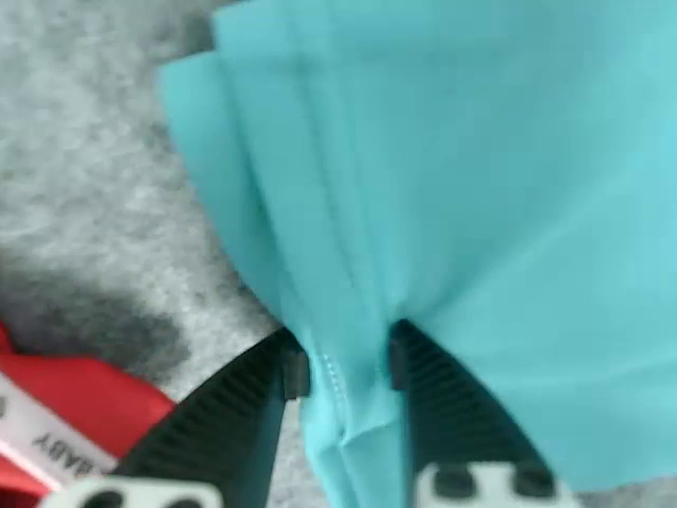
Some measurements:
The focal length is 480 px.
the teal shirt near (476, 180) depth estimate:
0.10 meters
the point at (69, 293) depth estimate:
0.10 meters
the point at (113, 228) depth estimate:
0.09 meters
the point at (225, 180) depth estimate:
0.09 meters
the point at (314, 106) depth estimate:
0.08 meters
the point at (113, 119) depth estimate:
0.08 meters
